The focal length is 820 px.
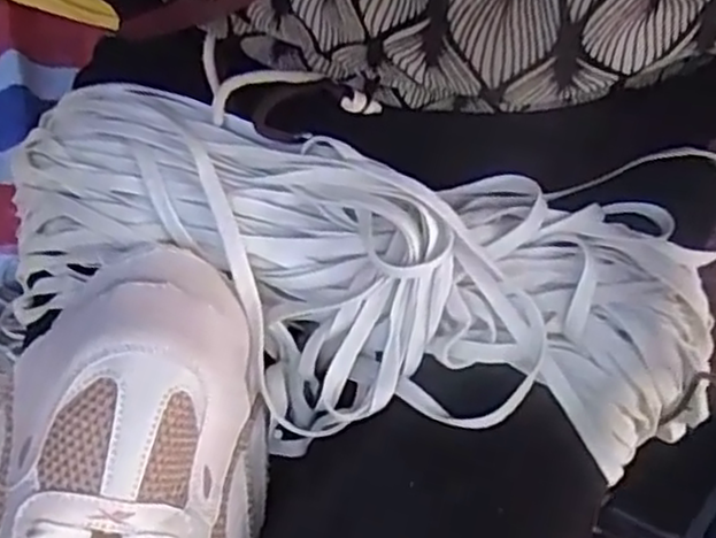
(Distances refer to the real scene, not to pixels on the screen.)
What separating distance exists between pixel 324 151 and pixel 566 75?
0.422 feet

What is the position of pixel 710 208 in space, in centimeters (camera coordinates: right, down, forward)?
(17.4, -3.0, 42.1)

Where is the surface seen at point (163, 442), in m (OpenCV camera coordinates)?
(-0.073, 0.065, 0.300)

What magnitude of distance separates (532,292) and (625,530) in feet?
0.32

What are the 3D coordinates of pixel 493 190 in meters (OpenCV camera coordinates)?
(0.058, -0.034, 0.359)

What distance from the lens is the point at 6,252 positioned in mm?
801

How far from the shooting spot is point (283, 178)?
1.161 ft

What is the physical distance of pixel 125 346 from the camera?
29.7 cm

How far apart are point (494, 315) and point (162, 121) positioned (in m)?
0.17

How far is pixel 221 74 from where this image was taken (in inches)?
14.01

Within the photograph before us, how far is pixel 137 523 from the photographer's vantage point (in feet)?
0.97

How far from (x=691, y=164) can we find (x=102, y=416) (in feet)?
1.01

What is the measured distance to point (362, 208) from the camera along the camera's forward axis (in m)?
0.34

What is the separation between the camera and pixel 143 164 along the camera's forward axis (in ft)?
1.19

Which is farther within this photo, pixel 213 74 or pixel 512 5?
pixel 213 74

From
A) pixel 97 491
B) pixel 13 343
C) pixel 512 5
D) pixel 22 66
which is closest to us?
pixel 512 5

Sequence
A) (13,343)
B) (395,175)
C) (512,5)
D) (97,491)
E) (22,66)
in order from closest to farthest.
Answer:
(512,5), (97,491), (395,175), (13,343), (22,66)

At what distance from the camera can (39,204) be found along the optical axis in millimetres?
399

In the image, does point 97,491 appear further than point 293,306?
No

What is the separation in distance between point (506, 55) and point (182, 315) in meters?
0.15

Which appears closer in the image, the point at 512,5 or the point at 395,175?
the point at 512,5

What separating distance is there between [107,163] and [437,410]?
7.30 inches

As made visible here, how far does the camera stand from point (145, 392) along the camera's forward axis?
295 millimetres
